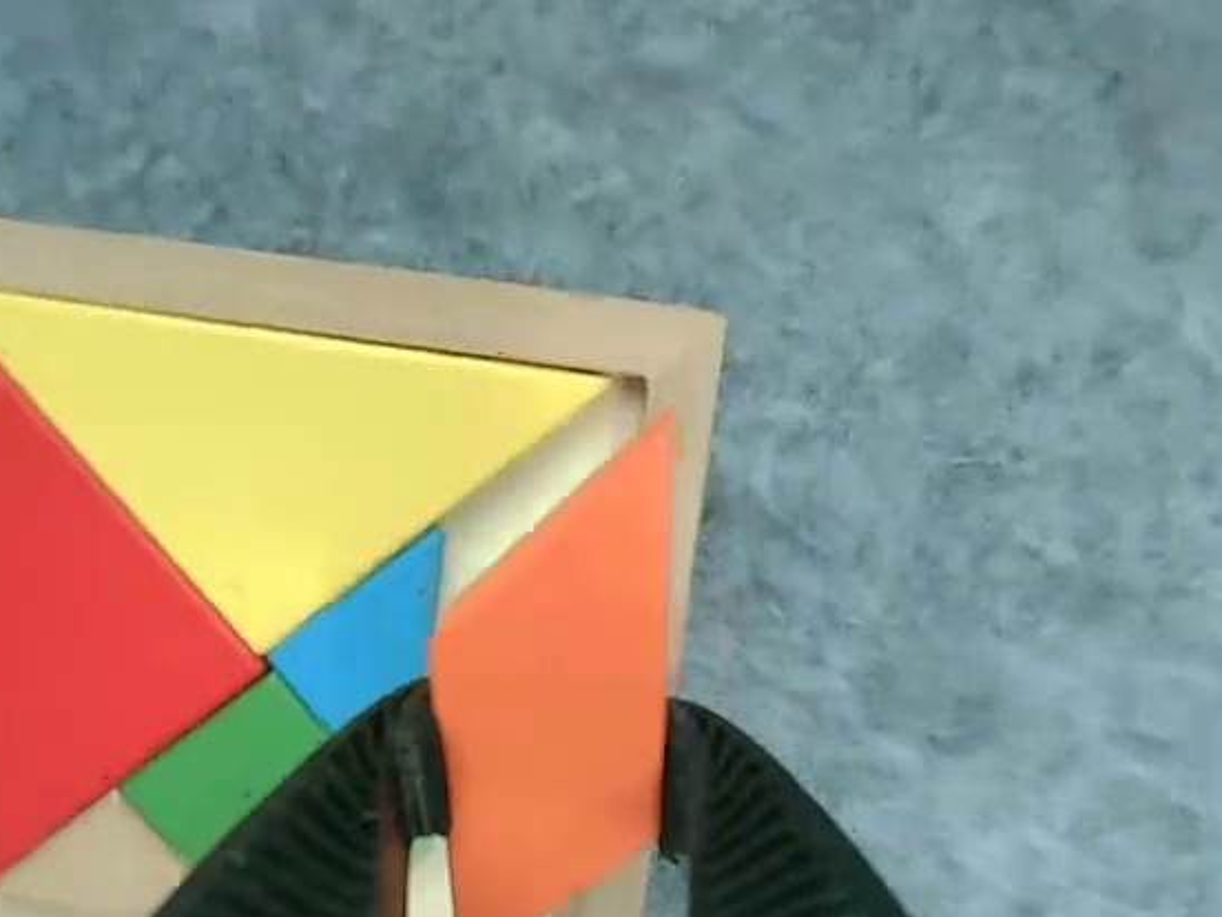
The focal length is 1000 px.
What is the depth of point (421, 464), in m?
0.145
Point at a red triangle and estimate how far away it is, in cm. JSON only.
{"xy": [49, 601], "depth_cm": 15.5}
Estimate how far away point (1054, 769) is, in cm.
16.1
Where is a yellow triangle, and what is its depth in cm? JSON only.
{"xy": [284, 444], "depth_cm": 14.6}
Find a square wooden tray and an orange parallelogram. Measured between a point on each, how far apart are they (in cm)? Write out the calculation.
Square wooden tray: at (691, 357), depth ≈ 13.9 cm
Orange parallelogram: at (552, 676), depth ≈ 12.0 cm
Offset across the image ≈ 4.6 cm
Depth offset = 13.9 - 12.0 = 1.9 cm
Distance = √(offset across the image² + depth offset²) = √(4.6² + 1.9²) = 5.0 cm
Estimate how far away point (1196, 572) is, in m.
0.150
